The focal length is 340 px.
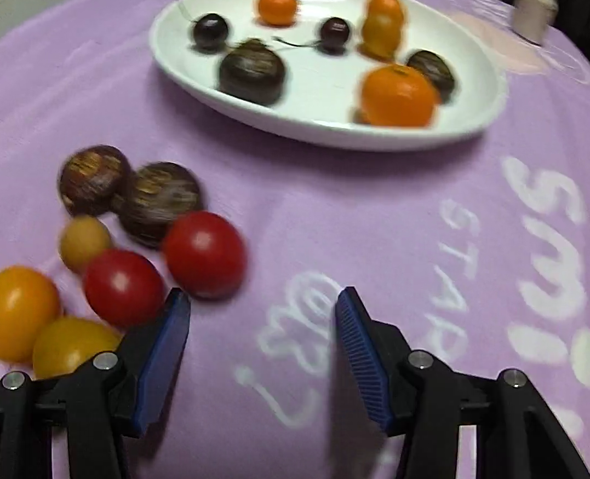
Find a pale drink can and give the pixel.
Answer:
(536, 12)

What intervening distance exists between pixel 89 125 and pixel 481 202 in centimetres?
23.6

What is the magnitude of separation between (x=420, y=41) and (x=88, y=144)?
27.3 cm

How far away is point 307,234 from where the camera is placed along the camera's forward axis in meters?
0.146

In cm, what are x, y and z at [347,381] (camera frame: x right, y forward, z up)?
(2.0, 11.4, -5.2)

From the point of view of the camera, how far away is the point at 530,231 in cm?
15.6

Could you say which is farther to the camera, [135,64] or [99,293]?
[135,64]

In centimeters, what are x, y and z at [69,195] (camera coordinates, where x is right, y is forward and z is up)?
(-10.1, 12.6, 1.8)

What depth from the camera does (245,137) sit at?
17.6cm

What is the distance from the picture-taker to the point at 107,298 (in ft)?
0.324

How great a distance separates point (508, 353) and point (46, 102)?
0.310 m

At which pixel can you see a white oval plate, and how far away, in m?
[325, 99], 0.189 m

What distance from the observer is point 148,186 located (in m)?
0.126

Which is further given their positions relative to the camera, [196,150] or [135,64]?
[135,64]

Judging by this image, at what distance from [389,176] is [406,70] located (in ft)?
0.189

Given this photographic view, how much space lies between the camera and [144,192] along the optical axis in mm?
125

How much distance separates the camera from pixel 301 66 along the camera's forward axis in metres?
0.209

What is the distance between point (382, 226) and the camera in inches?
5.98
